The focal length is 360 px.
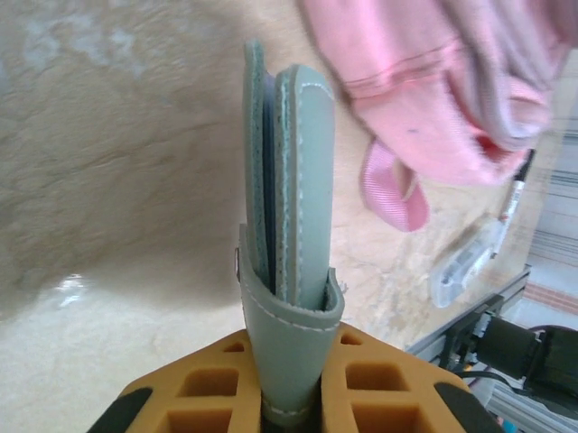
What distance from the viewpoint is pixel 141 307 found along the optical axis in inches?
4.88

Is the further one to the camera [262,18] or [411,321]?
[411,321]

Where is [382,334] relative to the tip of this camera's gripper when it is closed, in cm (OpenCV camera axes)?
(7.4, 5.8, 18.4)

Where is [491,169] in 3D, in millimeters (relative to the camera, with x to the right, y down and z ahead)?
(103, -24, 175)

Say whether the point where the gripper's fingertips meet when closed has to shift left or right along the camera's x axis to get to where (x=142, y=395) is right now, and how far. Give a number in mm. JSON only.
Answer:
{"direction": "left", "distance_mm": 27}

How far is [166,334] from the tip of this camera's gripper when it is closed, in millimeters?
64

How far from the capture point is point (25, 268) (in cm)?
9.7

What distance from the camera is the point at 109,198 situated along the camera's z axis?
10.8cm

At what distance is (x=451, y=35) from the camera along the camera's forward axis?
0.397ft

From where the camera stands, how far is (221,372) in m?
0.072

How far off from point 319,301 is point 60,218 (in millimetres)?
79

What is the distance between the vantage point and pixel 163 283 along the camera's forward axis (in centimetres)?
12.8

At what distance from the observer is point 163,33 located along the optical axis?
0.350ft

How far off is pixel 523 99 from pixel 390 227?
0.110 metres

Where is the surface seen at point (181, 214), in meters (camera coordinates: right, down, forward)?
(-0.037, -0.001, 0.126)

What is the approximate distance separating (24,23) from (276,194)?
7.8 centimetres

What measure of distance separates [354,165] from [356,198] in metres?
0.020

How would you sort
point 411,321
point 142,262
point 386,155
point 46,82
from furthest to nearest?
point 411,321, point 386,155, point 142,262, point 46,82

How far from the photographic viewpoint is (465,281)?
331 millimetres

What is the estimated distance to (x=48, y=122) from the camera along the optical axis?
92 millimetres

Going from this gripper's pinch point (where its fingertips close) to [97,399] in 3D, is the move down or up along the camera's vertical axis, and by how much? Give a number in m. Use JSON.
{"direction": "down", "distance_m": 0.028}

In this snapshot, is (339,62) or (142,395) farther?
(339,62)

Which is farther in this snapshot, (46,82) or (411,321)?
(411,321)

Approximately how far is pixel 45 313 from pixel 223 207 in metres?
0.066

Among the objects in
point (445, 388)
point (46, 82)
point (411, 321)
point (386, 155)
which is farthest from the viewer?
point (411, 321)

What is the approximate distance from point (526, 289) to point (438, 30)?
731 millimetres

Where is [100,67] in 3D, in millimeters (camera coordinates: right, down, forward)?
(-51, -41, 97)
